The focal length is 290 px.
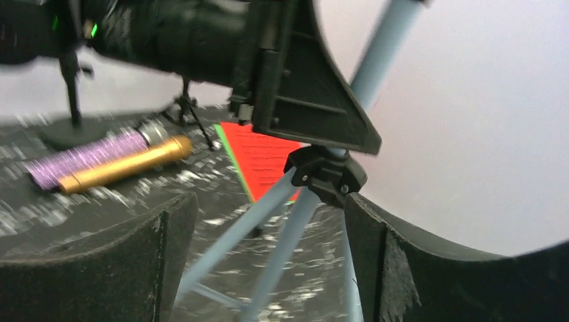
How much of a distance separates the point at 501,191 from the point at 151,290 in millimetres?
614

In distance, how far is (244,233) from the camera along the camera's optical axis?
0.780 feet

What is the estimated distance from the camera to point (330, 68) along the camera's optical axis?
6.92 inches

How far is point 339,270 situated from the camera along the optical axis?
20.07 inches

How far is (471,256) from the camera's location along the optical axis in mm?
63

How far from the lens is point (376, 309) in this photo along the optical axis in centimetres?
10.1

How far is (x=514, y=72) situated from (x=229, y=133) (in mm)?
597

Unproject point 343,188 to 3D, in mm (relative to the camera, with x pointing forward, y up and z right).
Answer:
(212, -18, 43)

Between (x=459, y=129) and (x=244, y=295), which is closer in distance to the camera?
(x=244, y=295)

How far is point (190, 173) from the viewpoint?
584 millimetres

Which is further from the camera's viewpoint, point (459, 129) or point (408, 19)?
point (459, 129)

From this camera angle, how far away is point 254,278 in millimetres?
445

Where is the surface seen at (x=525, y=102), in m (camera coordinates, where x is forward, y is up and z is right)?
(0.483, 0.104, 0.404)

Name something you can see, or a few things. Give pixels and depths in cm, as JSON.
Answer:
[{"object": "black leg hub", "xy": [327, 176], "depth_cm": 21.1}, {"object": "gold microphone", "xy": [128, 163], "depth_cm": 51.4}]

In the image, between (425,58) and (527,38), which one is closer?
(527,38)

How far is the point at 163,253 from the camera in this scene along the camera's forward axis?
0.11 meters

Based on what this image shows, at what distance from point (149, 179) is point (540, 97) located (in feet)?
2.25

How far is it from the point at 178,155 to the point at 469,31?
593 mm
